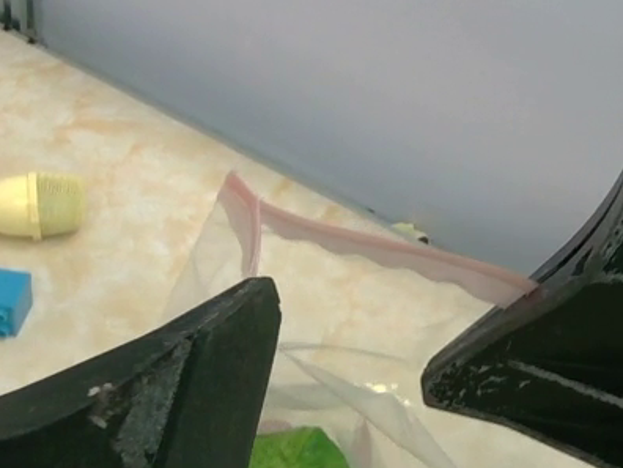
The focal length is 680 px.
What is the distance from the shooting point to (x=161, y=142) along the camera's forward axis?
26.13 inches

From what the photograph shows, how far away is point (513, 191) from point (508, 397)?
0.462 m

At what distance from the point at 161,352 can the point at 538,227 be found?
22.87 inches

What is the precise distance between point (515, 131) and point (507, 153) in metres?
0.025

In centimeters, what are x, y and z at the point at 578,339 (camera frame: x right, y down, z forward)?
(7.0, 2.8, 17.2)

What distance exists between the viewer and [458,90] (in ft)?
1.961

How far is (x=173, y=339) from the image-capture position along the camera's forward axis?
11.3cm

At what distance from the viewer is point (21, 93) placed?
0.671 meters

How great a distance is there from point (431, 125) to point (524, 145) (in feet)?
0.294

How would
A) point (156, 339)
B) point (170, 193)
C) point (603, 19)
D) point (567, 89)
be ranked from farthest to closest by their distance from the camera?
1. point (170, 193)
2. point (567, 89)
3. point (603, 19)
4. point (156, 339)

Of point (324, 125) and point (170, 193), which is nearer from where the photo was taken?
point (170, 193)

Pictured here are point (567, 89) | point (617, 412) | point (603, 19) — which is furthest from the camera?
point (567, 89)

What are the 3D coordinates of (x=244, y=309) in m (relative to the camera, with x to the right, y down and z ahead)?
(-0.012, 0.014, 0.135)

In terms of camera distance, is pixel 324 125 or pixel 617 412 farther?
pixel 324 125

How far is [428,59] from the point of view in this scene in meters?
0.595

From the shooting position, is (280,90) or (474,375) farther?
(280,90)

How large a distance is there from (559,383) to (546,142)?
444 millimetres

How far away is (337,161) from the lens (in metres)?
0.705

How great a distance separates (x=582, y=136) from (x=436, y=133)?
138 mm

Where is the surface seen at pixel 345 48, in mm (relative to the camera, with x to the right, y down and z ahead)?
(32, -171, 629)

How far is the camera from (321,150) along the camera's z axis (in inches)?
27.84

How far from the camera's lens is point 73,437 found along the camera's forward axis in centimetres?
8.1

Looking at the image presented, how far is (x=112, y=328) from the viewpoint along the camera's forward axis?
0.512 meters
